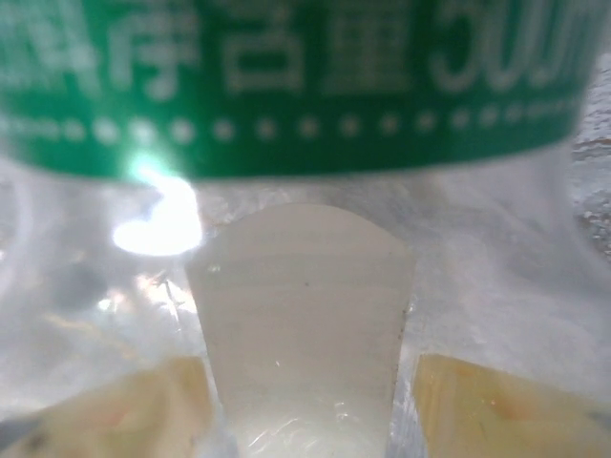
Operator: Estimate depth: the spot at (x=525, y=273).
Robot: 177 mm
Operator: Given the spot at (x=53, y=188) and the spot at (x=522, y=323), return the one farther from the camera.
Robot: the spot at (x=522, y=323)
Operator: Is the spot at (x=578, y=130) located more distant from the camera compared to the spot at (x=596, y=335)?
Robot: no
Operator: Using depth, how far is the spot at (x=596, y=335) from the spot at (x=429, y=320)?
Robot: 95 mm
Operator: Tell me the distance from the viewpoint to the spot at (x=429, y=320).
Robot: 180 mm
